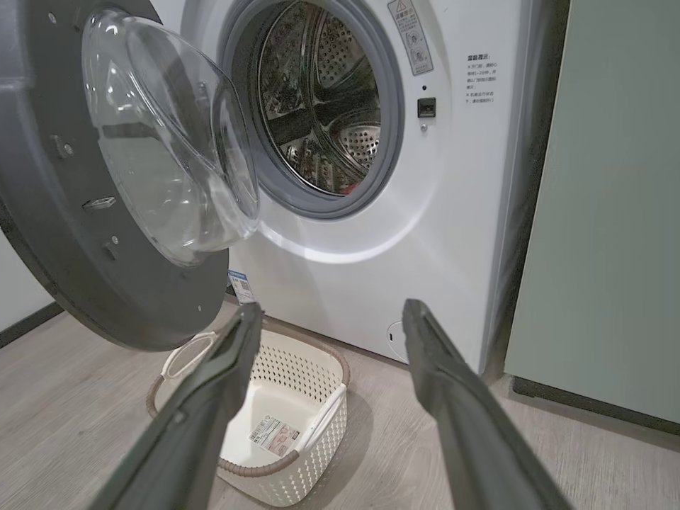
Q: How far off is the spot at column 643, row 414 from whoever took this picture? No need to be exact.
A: 19in
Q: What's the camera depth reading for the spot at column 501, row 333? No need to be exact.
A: 25in
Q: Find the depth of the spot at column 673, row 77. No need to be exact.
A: 11in
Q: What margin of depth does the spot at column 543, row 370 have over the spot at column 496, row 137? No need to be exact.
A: 5in
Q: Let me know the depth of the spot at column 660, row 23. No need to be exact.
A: 11in
